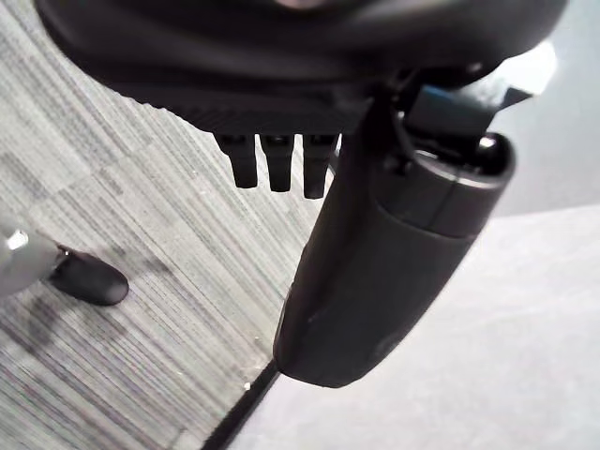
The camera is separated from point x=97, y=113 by 0.536 m.
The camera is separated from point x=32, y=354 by 0.440 m.
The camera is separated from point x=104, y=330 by 0.499 m.
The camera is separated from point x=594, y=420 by 0.296 m.
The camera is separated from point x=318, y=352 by 0.091 m.
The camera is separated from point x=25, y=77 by 0.479 m.
